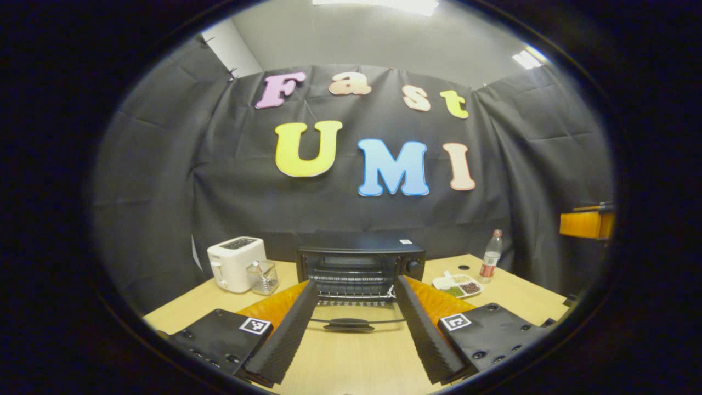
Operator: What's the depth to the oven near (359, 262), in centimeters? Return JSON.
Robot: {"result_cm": 64.9}
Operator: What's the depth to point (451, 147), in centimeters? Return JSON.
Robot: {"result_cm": 86.4}
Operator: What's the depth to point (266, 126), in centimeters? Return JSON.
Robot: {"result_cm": 82.4}
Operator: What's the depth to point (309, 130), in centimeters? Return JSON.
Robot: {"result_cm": 84.1}
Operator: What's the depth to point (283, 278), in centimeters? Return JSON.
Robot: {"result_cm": 61.1}
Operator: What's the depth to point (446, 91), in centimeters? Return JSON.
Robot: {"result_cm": 90.6}
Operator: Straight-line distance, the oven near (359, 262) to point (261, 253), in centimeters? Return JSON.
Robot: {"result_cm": 40.1}
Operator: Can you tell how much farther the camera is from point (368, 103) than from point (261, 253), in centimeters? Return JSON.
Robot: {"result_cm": 24.6}
